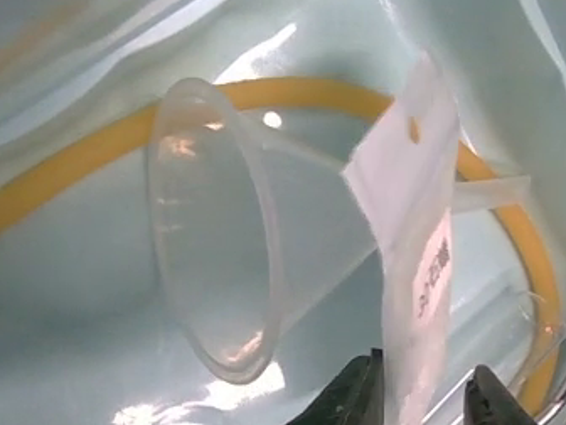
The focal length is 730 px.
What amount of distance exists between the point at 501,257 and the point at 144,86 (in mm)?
110

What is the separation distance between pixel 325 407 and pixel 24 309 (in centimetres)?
9.5

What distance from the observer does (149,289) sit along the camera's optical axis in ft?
0.620

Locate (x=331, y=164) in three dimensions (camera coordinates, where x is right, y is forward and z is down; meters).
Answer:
(0.013, 0.193, -0.012)

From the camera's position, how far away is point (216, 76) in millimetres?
185

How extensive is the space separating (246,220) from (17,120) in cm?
5.5

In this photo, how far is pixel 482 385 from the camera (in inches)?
4.78

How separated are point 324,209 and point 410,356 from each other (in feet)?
0.192

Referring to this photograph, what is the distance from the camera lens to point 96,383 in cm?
18.9

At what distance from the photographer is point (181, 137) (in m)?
0.186

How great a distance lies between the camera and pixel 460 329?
213 millimetres

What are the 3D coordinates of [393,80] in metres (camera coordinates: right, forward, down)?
(0.030, 0.197, -0.035)

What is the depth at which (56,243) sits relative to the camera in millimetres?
182

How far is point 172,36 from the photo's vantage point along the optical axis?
181 millimetres

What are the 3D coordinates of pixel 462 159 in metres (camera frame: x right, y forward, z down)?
(0.051, 0.202, -0.015)

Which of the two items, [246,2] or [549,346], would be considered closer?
[246,2]

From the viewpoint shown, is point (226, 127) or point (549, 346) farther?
point (549, 346)

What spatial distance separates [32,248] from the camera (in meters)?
0.180

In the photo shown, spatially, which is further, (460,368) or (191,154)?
(460,368)

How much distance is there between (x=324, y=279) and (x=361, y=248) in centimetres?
1.3

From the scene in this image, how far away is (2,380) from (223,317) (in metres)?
0.052
